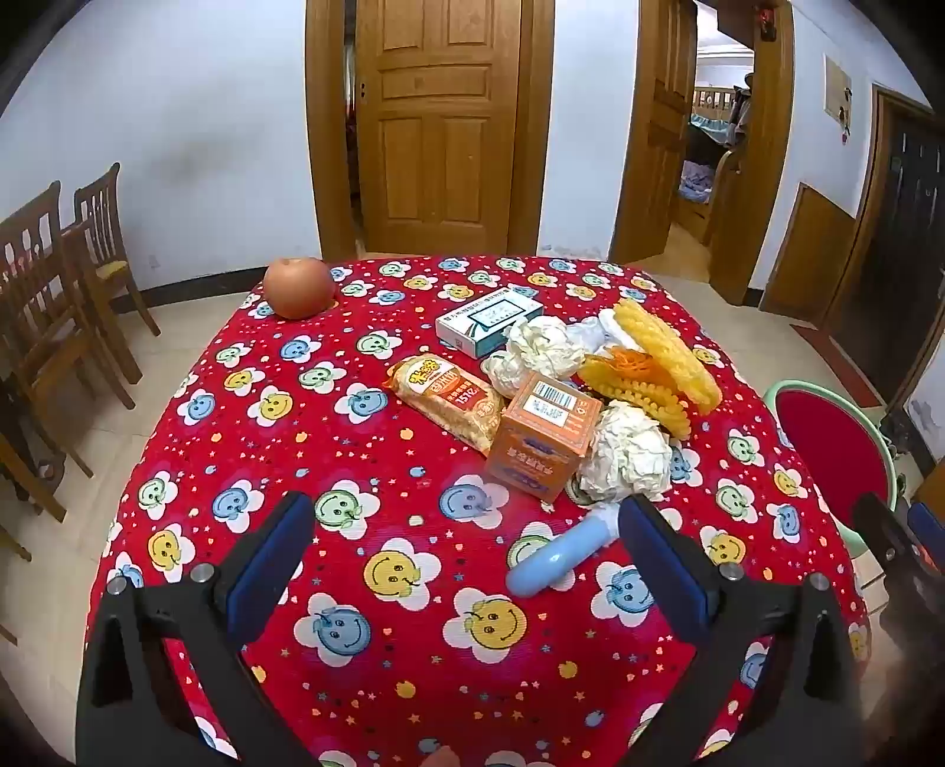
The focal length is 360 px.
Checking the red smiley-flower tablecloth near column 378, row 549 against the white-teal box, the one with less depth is the red smiley-flower tablecloth.
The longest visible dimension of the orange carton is 2.5 inches.
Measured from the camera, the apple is 12.7 inches away.
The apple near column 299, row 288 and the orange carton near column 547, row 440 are 11.2 inches apart.
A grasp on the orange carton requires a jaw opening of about 1.8 inches.
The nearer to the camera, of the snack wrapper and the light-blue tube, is the light-blue tube.
